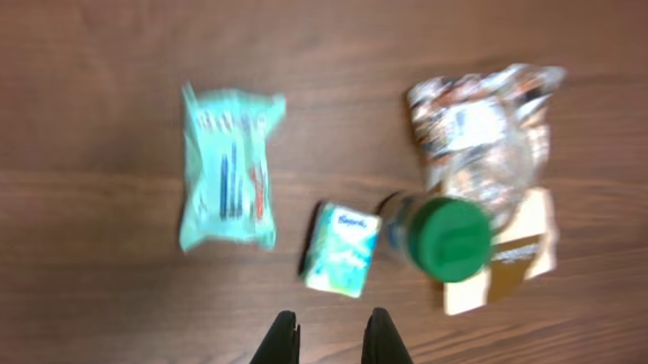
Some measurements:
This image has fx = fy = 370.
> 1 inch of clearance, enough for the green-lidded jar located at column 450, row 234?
No.
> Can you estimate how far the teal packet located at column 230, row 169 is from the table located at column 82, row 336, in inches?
7.3 inches.
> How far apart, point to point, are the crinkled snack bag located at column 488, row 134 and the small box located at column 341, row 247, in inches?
6.9 inches.
